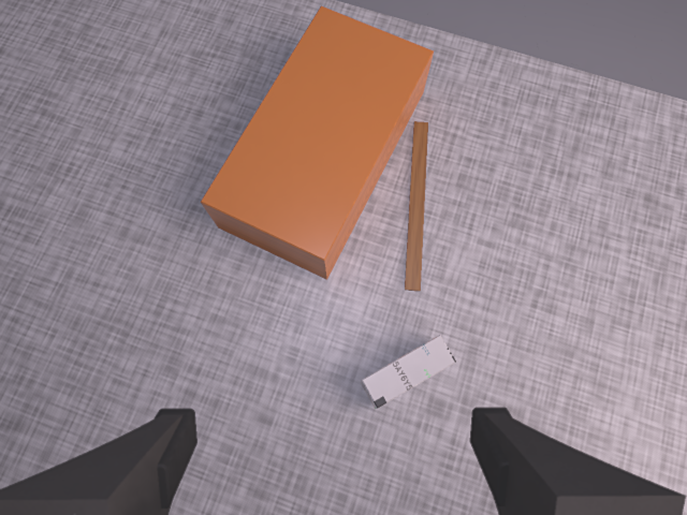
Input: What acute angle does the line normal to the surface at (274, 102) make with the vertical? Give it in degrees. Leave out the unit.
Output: 0
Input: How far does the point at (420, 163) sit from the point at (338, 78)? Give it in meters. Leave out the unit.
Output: 0.10
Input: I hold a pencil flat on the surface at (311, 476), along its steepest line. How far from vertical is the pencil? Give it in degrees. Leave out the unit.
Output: 90
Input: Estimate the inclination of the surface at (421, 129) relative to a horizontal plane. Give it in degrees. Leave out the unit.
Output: 0
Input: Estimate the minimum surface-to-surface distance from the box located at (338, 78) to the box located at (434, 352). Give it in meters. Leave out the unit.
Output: 0.08
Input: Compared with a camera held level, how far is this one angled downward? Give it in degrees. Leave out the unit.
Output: 73
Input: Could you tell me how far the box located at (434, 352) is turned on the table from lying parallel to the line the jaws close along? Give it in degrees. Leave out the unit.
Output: 29
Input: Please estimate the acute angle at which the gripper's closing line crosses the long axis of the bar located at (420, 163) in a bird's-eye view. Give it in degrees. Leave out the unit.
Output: 85
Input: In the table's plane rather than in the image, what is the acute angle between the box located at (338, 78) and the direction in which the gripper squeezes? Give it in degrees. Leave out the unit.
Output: 64
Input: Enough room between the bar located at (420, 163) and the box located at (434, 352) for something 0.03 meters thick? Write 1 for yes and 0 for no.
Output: 1
